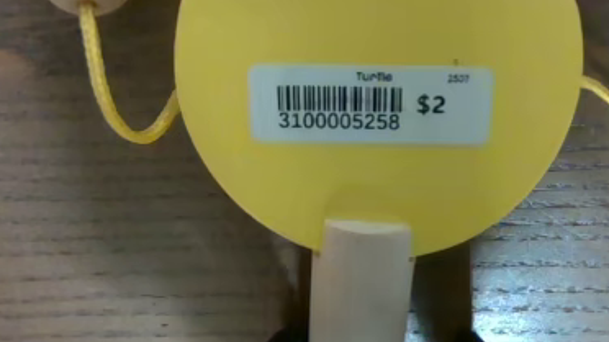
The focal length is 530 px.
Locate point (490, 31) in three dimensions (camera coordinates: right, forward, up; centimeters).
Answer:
(2.2, 6.0, 1.6)

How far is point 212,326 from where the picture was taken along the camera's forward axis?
0.317ft

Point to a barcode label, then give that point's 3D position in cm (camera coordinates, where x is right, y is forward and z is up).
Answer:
[372,103], at (0.8, 6.4, 0.8)

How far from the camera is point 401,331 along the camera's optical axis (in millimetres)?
75

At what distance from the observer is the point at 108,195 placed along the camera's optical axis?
0.287ft

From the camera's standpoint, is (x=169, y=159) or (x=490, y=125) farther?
(x=169, y=159)

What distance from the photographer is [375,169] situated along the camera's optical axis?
6.7 cm

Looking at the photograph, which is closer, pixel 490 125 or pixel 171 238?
pixel 490 125

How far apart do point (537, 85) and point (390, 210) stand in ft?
0.08

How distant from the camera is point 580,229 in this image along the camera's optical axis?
0.264 ft

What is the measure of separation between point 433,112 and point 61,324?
3.03 inches

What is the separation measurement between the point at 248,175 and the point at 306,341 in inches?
1.44

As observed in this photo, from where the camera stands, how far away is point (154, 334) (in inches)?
3.88

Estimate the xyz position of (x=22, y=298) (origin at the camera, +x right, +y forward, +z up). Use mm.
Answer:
(-48, 98, -22)

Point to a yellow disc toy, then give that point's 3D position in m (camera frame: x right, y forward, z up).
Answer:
(378,9), at (0.009, 0.060, 0.019)

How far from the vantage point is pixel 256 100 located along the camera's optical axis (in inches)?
2.58

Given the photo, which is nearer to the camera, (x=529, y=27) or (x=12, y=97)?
(x=529, y=27)

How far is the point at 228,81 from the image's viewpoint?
6.5cm

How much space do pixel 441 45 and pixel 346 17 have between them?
0.038 feet
